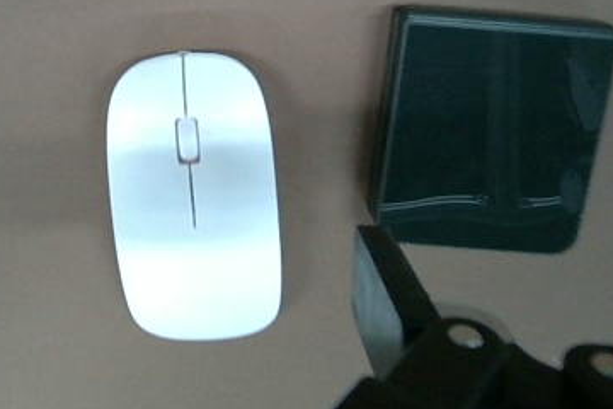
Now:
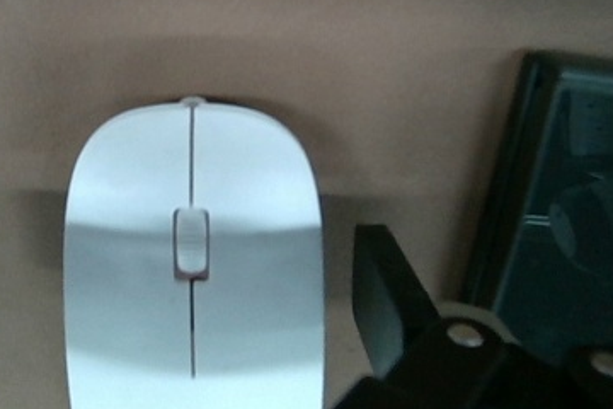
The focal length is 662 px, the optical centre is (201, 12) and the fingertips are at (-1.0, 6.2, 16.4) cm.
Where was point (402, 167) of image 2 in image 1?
[322, 90]
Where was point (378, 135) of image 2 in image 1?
[305, 68]
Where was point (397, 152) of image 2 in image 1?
[318, 79]
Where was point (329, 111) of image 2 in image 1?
[272, 54]
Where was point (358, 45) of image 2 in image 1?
[287, 9]
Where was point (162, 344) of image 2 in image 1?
[173, 207]
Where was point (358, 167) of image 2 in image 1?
[293, 91]
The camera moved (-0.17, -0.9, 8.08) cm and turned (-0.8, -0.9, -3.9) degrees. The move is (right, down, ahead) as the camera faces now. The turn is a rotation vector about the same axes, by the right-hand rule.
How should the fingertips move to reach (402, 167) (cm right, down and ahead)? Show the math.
Same point in image 1: (322, 90)
Lens distortion: small
With the camera's turn undone = (322, 90) rotated by (0.8, 0.9, 3.9) degrees = (327, 89)
Shift in y = 89 - 167 = -78 px
Pixels from centre = 89 - 12 = 77 px
Depth = (focal length * move down - pixels from centre * move ahead) / shift = (662 * (-0.9) - 77 * 8.08) / (-78) = (-595.8 - 622.16) / (-78) = -1217.96 / (-78) = 15.6 cm
Right of the camera = (x - centre x) * depth / focal length = (402 - 201) * 15.6 / 662 = 4.7 cm
Down from the camera = (y - centre y) * depth / focal length = (167 - 12) * 15.6 / 662 = 3.7 cm
Offset = (right, down, depth) - fingertips = (4.7, 3.7, 15.6) - (-1.0, 6.2, 16.4) = (5.7, -2.5, -0.8) cm
Between the fingers? no
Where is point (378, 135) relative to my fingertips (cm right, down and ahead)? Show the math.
Same point in image 1: (305, 68)
Lens distortion: small
With the camera's turn undone = (305, 68) rotated by (0.8, 0.9, 3.9) degrees = (312, 66)
Shift in y = 66 - 135 = -69 px
Pixels from centre = 66 - 12 = 54 px
Depth = (focal length * move down - pixels from centre * move ahead) / shift = (662 * (-0.9) - 54 * 8.08) / (-69) = (-595.8 - 436.32) / (-69) = -1032.12 / (-69) = 15.0 cm
Right of the camera = (x - centre x) * depth / focal length = (378 - 201) * 15.0 / 662 = 4.0 cm
Down from the camera = (y - centre y) * depth / focal length = (135 - 12) * 15.0 / 662 = 2.8 cm
Offset = (right, down, depth) - fingertips = (4.0, 2.8, 15.0) - (-1.0, 6.2, 16.4) = (5.0, -3.4, -1.4) cm
Between the fingers? no
